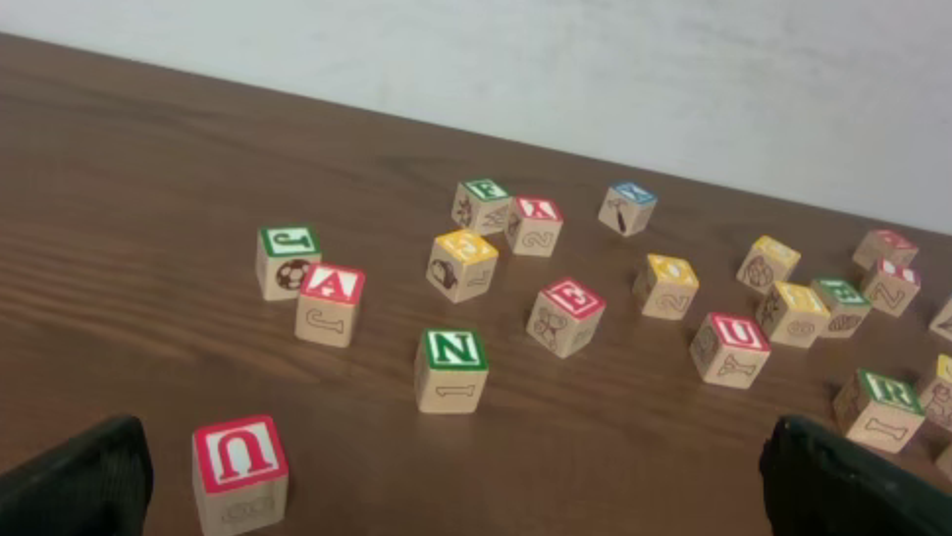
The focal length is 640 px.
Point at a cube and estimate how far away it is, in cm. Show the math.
Position in the image: (238, 454)
Edges: (227, 422), (251, 529)
Apparent span = √((251 - 227)² + (529 - 422)²) = 110 px
Physical span ≈ 4.2 cm
Depth = focal length · physical span / apparent span = 640 · 4.2 / 110 = 24.4 cm
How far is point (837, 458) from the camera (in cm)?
7.7
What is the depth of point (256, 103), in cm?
57.5
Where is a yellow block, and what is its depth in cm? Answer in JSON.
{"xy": [466, 244], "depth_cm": 39.3}
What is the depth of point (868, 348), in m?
0.444
